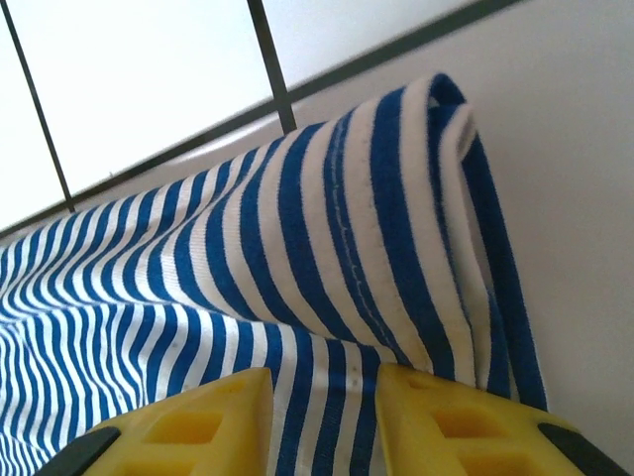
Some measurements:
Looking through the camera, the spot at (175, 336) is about one hundred twenty-one millimetres away.
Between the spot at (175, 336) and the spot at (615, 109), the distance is one hundred twenty millimetres.
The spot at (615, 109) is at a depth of sixty-four millimetres.
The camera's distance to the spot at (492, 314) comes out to seventy-three millimetres.
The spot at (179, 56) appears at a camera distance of one hundred five millimetres.
